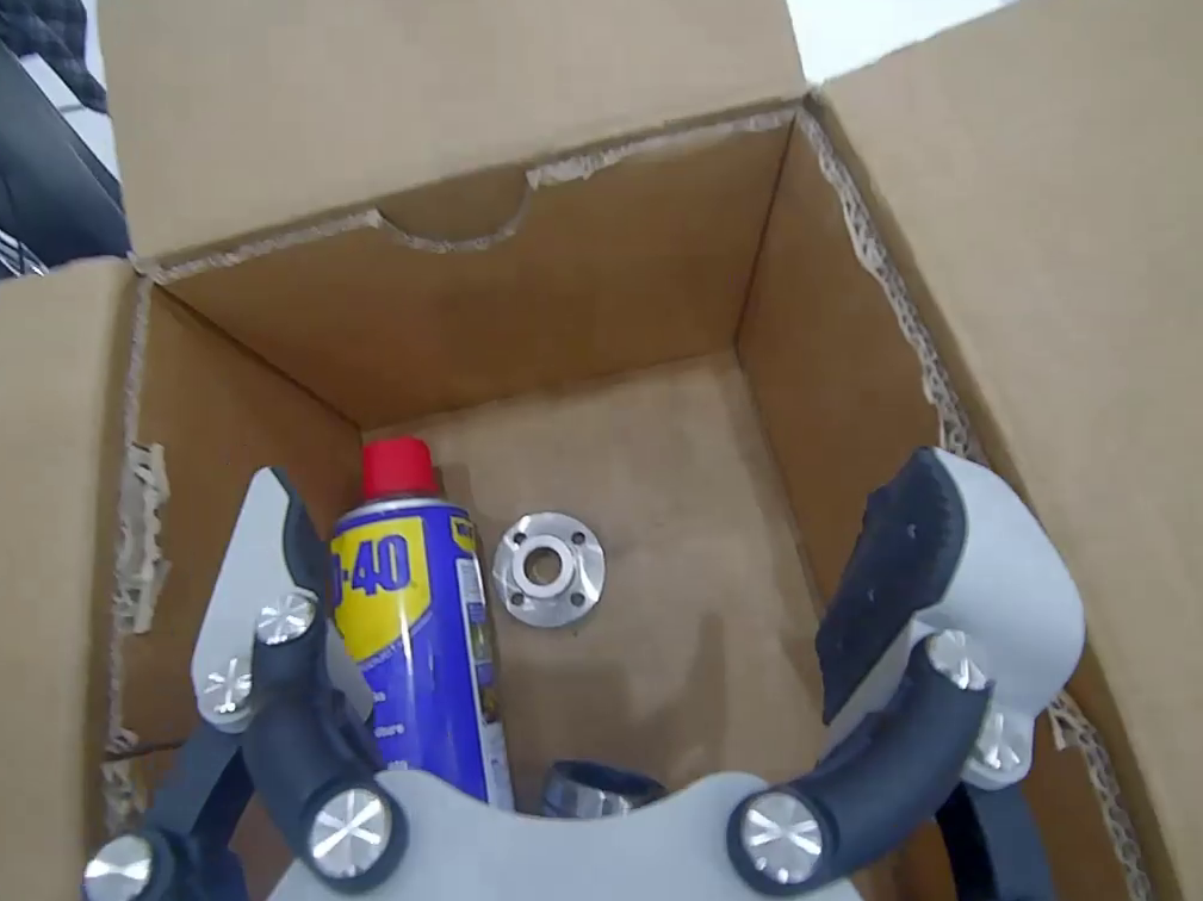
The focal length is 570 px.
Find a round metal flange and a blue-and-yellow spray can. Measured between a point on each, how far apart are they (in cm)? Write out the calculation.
Round metal flange: at (552, 566), depth ≈ 28.2 cm
Blue-and-yellow spray can: at (409, 623), depth ≈ 22.3 cm
Gap across the image ≈ 5.3 cm
Depth gap = 28.2 - 22.3 = 5.9 cm
Total distance = √(gap across the image² + depth gap²) = √(5.3² + 5.9²) = 7.9 cm
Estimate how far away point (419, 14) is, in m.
0.176
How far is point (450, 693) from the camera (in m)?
0.217
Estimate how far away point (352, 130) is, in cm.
17.8
